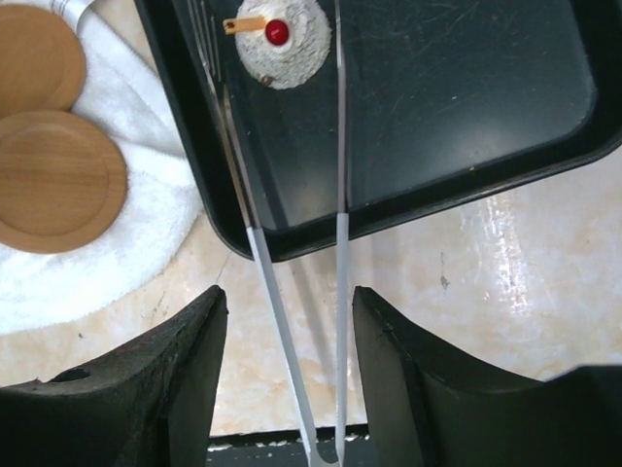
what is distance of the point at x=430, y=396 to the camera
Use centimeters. 6.8
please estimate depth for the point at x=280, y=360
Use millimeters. 280
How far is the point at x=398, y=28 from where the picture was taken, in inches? 9.6
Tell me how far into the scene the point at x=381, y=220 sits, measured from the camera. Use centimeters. 23.5
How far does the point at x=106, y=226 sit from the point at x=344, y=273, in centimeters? 15.3
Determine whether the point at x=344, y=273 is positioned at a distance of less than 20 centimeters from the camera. no
